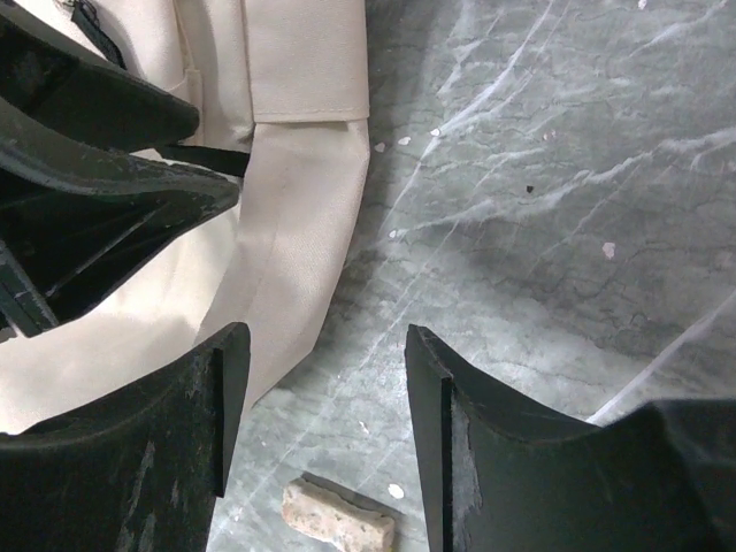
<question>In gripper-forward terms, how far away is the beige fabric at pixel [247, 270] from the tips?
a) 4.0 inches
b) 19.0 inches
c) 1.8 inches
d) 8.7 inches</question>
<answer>c) 1.8 inches</answer>
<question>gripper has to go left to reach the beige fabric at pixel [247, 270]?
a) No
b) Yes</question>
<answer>b) Yes</answer>
